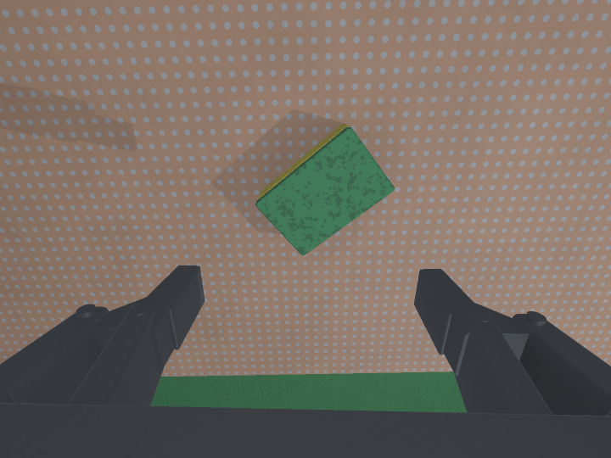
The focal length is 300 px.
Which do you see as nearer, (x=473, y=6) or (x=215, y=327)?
(x=473, y=6)

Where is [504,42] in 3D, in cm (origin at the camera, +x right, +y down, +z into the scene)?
(13.6, -12.7, 20.7)

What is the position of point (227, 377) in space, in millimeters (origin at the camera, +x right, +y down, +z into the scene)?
(-394, 743, 1520)

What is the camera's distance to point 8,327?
0.995 feet

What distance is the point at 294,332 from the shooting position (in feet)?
1.01

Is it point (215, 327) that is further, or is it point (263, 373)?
point (263, 373)

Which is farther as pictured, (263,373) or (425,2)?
(263,373)

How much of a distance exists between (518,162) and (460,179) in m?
0.05

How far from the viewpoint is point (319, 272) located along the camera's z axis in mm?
279

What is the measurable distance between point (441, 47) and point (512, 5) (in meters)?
0.05

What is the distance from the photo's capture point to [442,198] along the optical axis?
0.25 metres

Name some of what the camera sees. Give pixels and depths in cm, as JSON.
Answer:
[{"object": "sponge", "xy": [324, 190], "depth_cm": 21.3}]

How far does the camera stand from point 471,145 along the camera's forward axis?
23.4 cm

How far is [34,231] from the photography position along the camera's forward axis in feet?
0.86

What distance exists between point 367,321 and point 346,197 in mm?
148

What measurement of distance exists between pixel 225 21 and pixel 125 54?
7.3 centimetres

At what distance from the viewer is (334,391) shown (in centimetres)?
156.4

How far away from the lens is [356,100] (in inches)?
8.69
